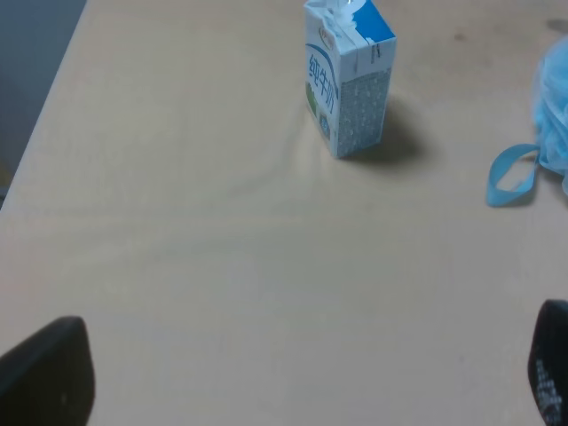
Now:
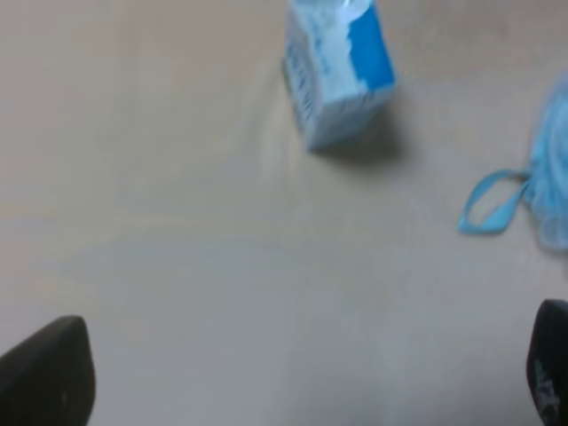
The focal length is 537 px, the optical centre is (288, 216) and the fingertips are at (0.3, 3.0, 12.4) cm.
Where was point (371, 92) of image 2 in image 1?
[377, 43]
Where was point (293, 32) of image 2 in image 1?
[310, 37]
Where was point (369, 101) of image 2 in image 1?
[377, 57]
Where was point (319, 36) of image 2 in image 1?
[330, 22]
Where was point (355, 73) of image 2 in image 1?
[362, 36]
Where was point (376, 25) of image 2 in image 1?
[375, 9]
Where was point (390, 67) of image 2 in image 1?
[390, 31]
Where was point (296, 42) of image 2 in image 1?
[314, 44]
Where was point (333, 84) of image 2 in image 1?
[345, 43]
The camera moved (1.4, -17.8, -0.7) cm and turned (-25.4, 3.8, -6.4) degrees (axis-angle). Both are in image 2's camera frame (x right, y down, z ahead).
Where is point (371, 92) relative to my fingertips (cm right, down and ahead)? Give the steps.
Match in image 1: (377, 43)
Lens distortion: small
With the camera's turn undone = (377, 43) rotated by (25.4, -3.8, 6.4) degrees = (401, -270)
Shift in y = -270 - 92 = -362 px
Pixels from centre = -270 - 216 = -486 px
Depth = (focal length * move down - pixels from centre * move ahead) / shift = (537 * (-17.8) - (-486) * (-0.7)) / (-362) = (-9558.6 - 340.2) / (-362) = -9898.8 / (-362) = 27.3 cm
Right of the camera = (x - centre x) * depth / focal length = (371 - 288) * 27.3 / 537 = 4.2 cm
Down from the camera = (y - centre y) * depth / focal length = (92 - 216) * 27.3 / 537 = -6.3 cm
Offset = (right, down, depth) - fingertips = (4.2, -6.3, 27.3) - (0.3, 3.0, 12.4) = (3.9, -9.3, 14.9) cm
If I closed now, would that point be between the fingertips? no
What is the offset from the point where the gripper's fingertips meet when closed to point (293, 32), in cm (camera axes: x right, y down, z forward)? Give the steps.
Match in image 1: (310, 37)
Lens distortion: small
With the camera's turn undone = (310, 37) rotated by (25.4, -3.8, 6.4) degrees = (317, -295)
Shift in y = -295 - 32 = -327 px
Pixels from centre = -295 - 216 = -511 px
Depth = (focal length * move down - pixels from centre * move ahead) / shift = (537 * (-17.8) - (-511) * (-0.7)) / (-327) = (-9558.6 - 357.7) / (-327) = -9916.3 / (-327) = 30.3 cm
Right of the camera = (x - centre x) * depth / focal length = (293 - 288) * 30.3 / 537 = 0.3 cm
Down from the camera = (y - centre y) * depth / focal length = (32 - 216) * 30.3 / 537 = -10.4 cm
Offset = (right, down, depth) - fingertips = (0.3, -10.4, 30.3) - (0.3, 3.0, 12.4) = (0.0, -13.4, 17.9) cm
If I closed now, would that point be between the fingertips? no
